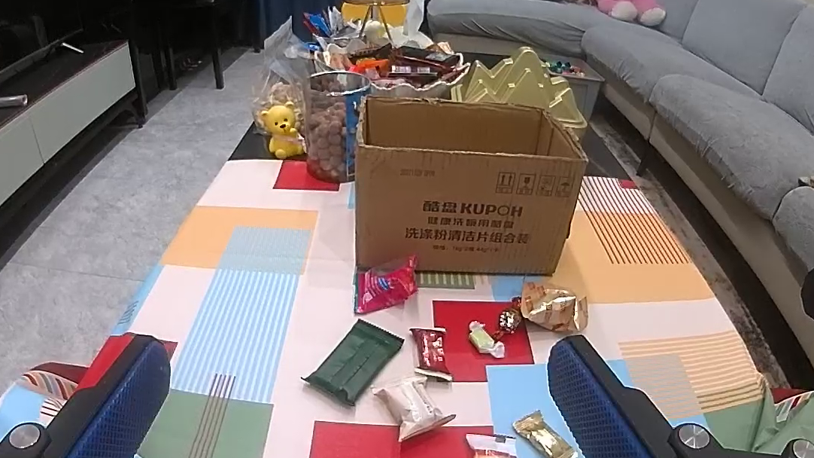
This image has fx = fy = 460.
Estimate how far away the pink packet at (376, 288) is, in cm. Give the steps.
Real size ≈ 6.5 cm
Edges: (354, 294), (415, 278)
Size in pixels = √((415 - 354)² + (294 - 278)²) = 63 px
Depth = focal length × real size / size in pixels = 460 × 6.5 / 63 = 47.5 cm
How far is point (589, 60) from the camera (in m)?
1.87
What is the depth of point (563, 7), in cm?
200.0
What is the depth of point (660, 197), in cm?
136.2
